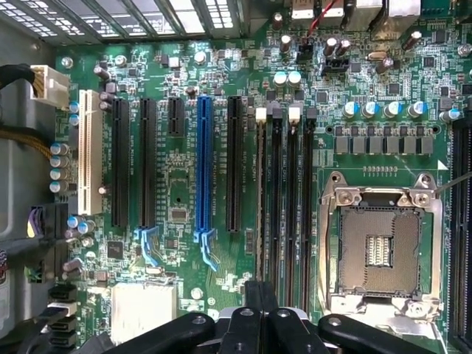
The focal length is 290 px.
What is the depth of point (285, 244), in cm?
19.5
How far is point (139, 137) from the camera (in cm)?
20.1
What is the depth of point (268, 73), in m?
0.20
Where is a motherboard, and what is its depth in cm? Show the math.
Pixel: (277, 158)
Edges: (52, 177), (447, 185)
Apparent size = sqrt((447 - 52)^2 + (185 - 177)^2) = 395 px
Real size: about 26.0 cm
Distance = focal length * real size / apparent size = 290 * 26.0 / 395 = 19.1 cm
